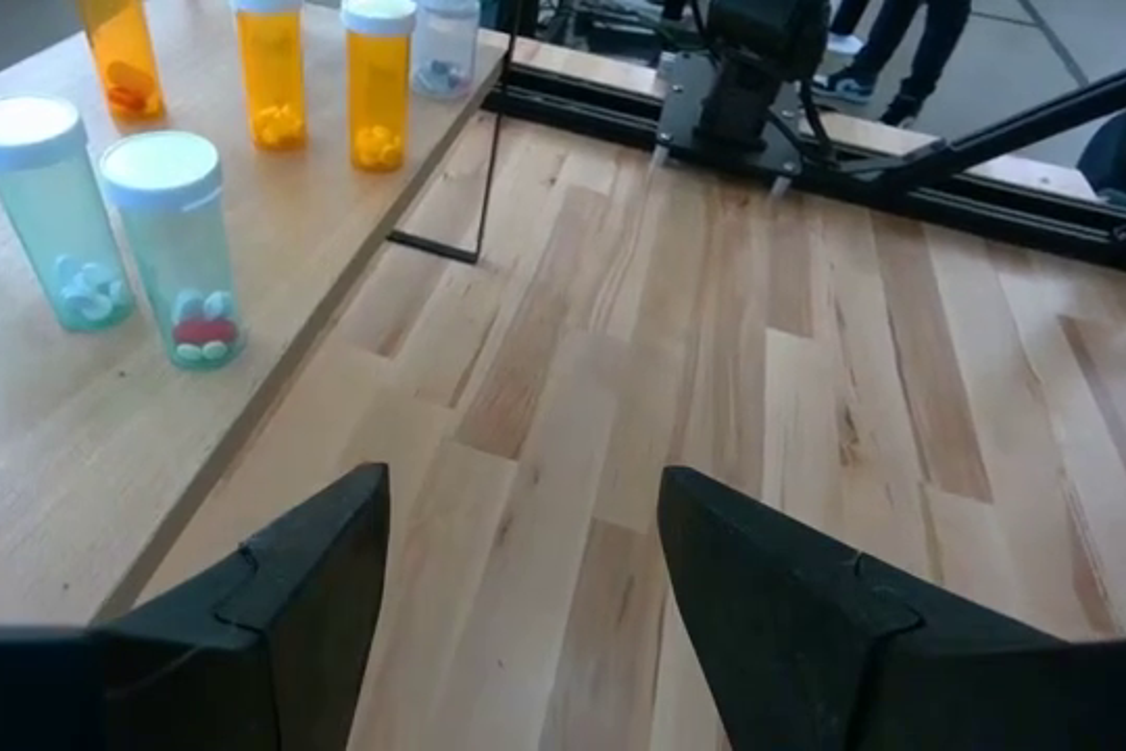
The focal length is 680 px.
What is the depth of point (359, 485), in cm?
9.5
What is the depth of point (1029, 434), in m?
0.419
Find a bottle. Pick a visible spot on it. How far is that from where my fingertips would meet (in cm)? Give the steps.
Where the fingertips would meet: pixel (538, 499), depth ≈ 11.0 cm
Bottle: pixel (23, 132), depth ≈ 15.9 cm
Ahead = object depth - fingertip depth = 15.9 - 11.0 = 4.9 cm
Right of the fingertips ≈ -11.8 cm
Down from the fingertips ≈ -7.8 cm
Total distance = sqrt(ahead^2 + right^2 + down^2) = sqrt(4.9^2 + (-11.8)^2 + (-7.8)^2) = 15.0 cm
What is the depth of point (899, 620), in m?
0.061
